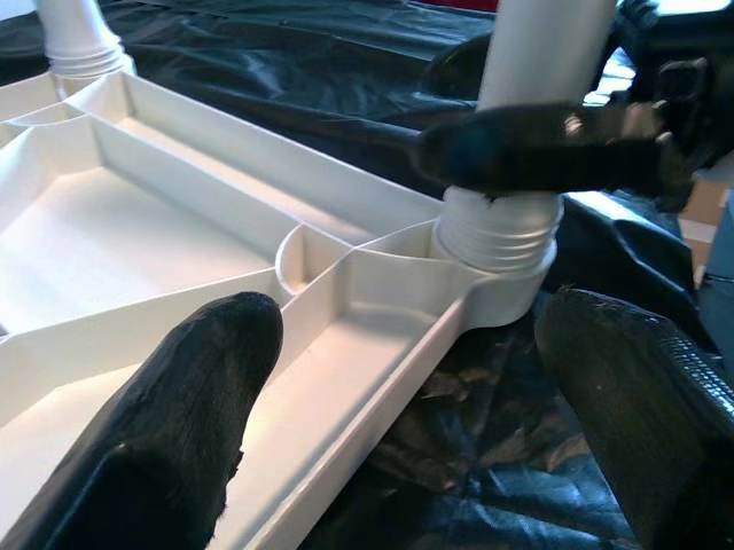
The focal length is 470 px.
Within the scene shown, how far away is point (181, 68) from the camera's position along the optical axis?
1.299ft

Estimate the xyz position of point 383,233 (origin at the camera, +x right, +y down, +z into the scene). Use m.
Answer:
(0.006, -0.023, 0.237)

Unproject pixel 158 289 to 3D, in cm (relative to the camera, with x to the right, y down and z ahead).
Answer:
(-9.7, 0.5, 21.2)

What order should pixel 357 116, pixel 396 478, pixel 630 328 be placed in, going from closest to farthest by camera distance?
pixel 630 328
pixel 396 478
pixel 357 116

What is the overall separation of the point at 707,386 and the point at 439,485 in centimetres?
11.2

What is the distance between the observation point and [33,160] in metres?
0.27

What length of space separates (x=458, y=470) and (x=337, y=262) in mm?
90

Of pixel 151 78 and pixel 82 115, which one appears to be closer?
pixel 82 115

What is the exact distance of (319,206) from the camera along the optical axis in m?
0.26

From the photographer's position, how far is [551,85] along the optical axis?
0.14 m

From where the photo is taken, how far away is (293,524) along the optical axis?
0.421 feet

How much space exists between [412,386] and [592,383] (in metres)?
0.10

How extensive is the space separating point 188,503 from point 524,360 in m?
0.16

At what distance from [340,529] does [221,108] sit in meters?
0.31

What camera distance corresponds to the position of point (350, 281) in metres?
0.20

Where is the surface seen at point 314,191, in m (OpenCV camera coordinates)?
(-0.032, -0.048, 0.259)

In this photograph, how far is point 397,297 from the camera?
201mm

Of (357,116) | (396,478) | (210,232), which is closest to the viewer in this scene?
(396,478)

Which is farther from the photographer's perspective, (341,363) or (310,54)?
(310,54)

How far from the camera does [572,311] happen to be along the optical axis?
0.09 m

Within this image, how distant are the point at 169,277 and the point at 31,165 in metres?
0.13

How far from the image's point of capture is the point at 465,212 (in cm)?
17.5

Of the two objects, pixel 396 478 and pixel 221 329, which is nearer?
pixel 221 329
